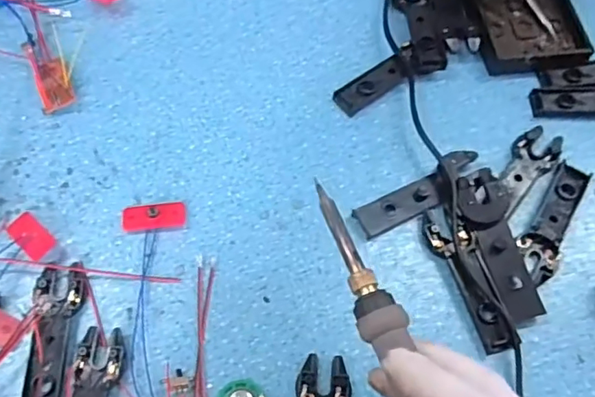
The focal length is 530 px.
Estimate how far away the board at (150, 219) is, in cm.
32.9
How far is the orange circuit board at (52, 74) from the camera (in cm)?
37.0
